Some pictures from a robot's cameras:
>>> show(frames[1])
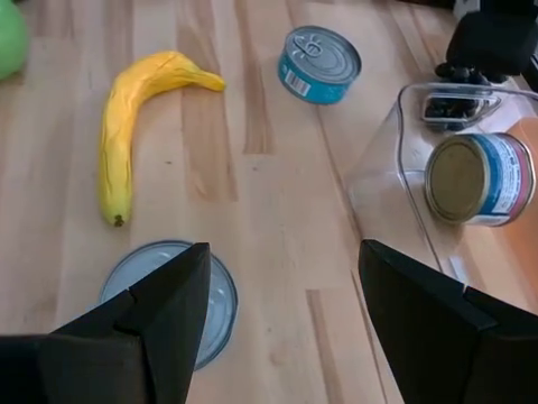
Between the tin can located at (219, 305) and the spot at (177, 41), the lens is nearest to the tin can located at (219, 305).
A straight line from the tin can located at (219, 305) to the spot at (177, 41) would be twenty-eight centimetres long.
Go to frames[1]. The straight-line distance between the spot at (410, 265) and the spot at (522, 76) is fifty-nine centimetres.
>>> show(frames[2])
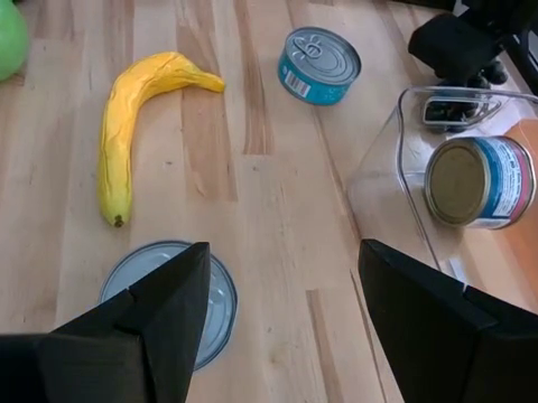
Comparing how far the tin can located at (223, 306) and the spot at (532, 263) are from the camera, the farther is the spot at (532, 263).
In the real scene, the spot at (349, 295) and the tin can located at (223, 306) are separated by eleven centimetres, point to point.
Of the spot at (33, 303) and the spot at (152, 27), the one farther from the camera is the spot at (152, 27).
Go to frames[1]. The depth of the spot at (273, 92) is thirty-eight centimetres.
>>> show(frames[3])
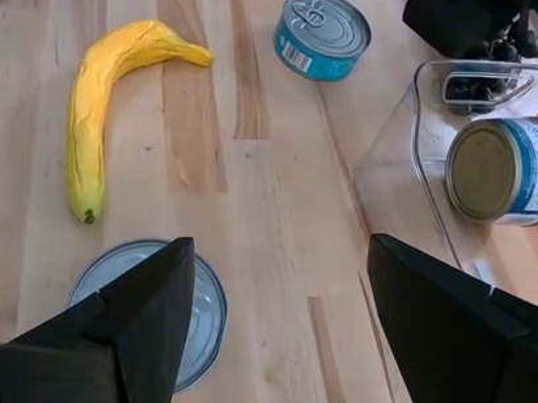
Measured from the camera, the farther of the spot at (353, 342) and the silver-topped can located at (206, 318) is the spot at (353, 342).
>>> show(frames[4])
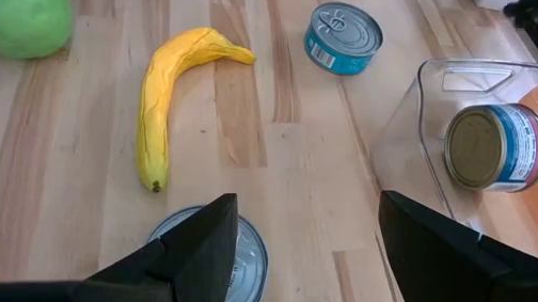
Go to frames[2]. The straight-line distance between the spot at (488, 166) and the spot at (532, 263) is thirteen centimetres.
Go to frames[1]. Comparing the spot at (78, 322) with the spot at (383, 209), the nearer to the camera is the spot at (78, 322).
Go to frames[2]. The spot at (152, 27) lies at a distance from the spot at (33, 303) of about twenty-nine centimetres.
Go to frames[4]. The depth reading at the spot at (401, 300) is twenty-eight centimetres.
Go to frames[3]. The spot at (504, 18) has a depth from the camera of thirty-five centimetres.
